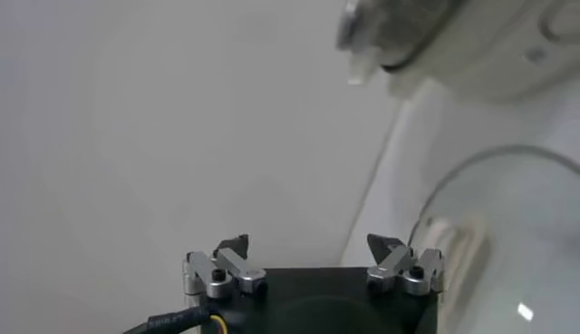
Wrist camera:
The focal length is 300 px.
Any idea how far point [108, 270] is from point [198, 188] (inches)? 12.8 in
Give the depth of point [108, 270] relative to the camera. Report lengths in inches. 29.5 in
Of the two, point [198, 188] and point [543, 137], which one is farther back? point [198, 188]
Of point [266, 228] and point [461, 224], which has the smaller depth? point [461, 224]
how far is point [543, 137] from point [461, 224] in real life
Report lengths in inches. 4.8 in
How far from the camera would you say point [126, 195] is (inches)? 27.9 in
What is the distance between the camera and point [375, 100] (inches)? 27.0 in
